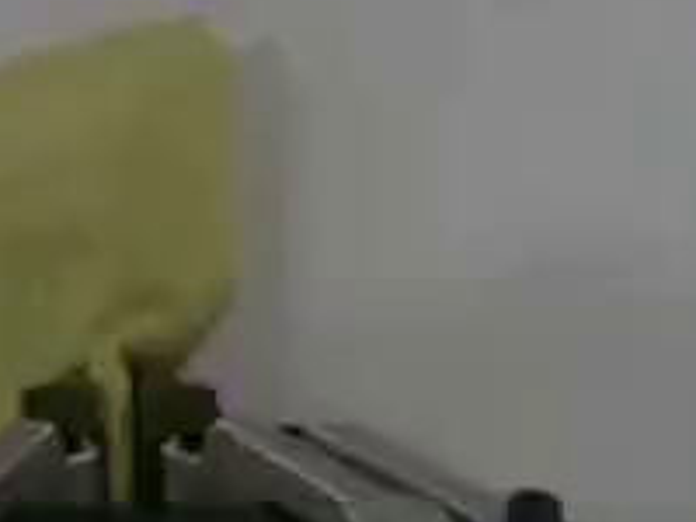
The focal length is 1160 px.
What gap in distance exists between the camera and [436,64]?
26.0 centimetres

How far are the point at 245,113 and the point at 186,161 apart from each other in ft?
0.069

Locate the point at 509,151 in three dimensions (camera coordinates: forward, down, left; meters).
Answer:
(0.235, -0.022, -0.030)

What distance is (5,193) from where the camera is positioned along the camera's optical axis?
0.276 m

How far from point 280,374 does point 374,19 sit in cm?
9.9

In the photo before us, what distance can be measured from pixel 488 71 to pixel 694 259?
68 millimetres

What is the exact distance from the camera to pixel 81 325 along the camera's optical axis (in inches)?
9.71

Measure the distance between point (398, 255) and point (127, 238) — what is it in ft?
0.213

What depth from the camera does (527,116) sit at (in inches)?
9.41

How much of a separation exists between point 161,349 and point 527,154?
0.081 metres

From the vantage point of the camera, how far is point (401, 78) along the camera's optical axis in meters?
0.262

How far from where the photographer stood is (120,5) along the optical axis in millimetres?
339

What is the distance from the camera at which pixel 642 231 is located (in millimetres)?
210

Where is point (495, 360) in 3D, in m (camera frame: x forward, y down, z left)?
(0.206, 0.016, -0.023)

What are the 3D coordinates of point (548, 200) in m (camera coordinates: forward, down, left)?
(0.223, -0.011, -0.035)

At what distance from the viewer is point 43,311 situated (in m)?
0.253

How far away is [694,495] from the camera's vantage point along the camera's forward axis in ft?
0.588
